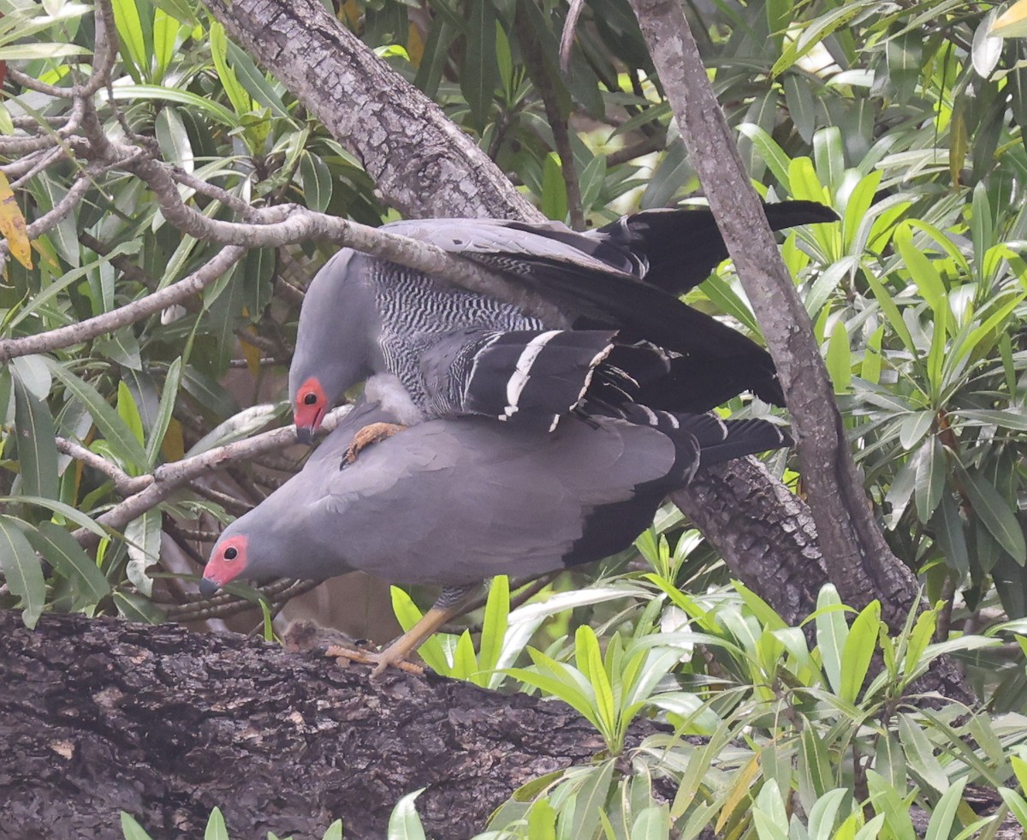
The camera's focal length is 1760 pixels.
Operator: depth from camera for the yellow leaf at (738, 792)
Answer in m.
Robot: 1.34 metres
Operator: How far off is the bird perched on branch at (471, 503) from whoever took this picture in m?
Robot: 1.46 metres
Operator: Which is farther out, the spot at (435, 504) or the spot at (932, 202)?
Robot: The spot at (932, 202)
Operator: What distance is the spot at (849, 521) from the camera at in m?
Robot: 1.58 metres
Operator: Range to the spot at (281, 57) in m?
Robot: 1.74 metres
